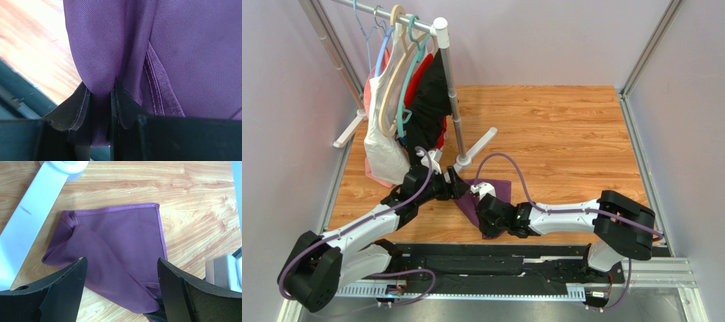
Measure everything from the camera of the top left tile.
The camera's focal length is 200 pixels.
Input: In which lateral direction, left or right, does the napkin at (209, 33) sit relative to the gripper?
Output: Right
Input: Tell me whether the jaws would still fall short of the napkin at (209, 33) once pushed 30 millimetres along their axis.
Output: No
